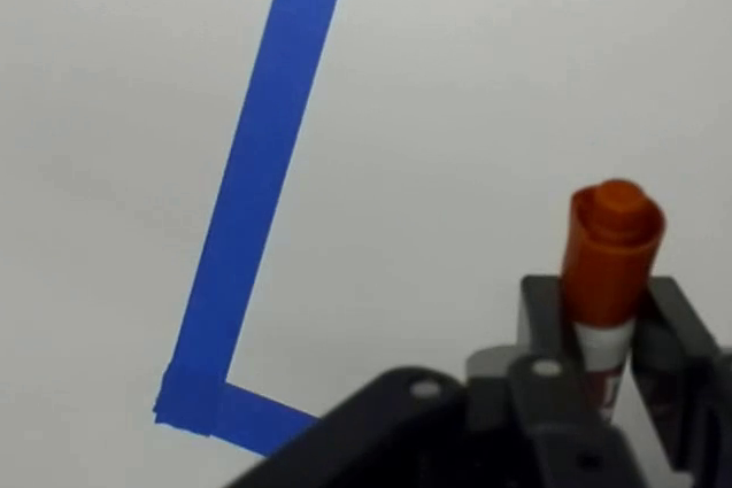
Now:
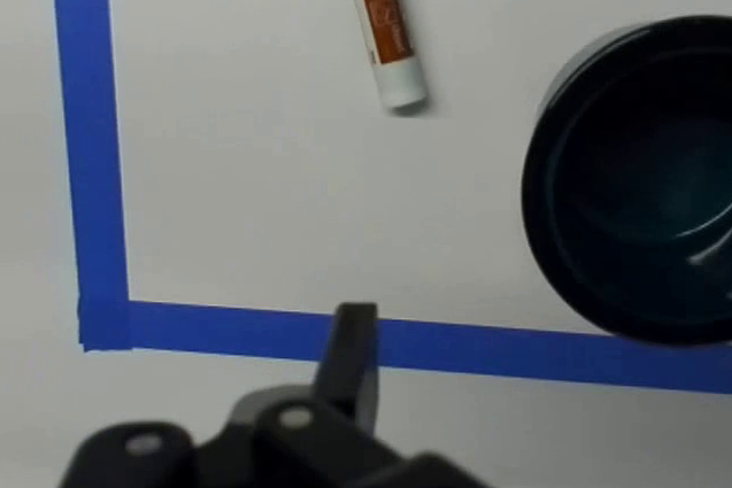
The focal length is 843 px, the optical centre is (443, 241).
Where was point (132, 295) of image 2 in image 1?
[230, 378]
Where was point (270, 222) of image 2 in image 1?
[421, 345]
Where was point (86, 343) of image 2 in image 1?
[160, 414]
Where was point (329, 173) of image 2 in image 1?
[508, 313]
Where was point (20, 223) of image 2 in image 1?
[135, 259]
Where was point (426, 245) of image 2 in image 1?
hidden
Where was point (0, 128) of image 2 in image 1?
[153, 150]
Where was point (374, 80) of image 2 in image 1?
hidden
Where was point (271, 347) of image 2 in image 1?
hidden
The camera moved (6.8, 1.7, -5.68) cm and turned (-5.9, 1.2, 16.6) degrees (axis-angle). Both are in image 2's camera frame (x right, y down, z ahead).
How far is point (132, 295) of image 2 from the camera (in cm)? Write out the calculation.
Same point in image 1: (230, 378)
Lens distortion: small
Without the rotation = (230, 378) rotated by (5.9, -1.2, -16.6) degrees = (250, 349)
Parallax in x = 250 − 132 = 118 px
Pixels from centre = 250 − 443 = -193 px
Depth = (focal length × move right − pixels from centre × move ahead) / parallax = (843 × 6.8 − (-193) × (-5.68)) / 118 = (5732.4 − 1096.24) / 118 = 4636.16 / 118 = 39.3 cm
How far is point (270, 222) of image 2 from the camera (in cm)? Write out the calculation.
Same point in image 1: (421, 345)
Lens distortion: small
Without the rotation = (421, 345) rotated by (5.9, -1.2, -16.6) degrees = (422, 263)
Parallax in x = 422 − 270 = 152 px
Pixels from centre = 422 − 443 = -21 px
Depth = (focal length × move right − pixels from centre × move ahead) / parallax = (843 × 6.8 − (-21) × (-5.68)) / 152 = (5732.4 − 119.28) / 152 = 5613.12 / 152 = 36.9 cm
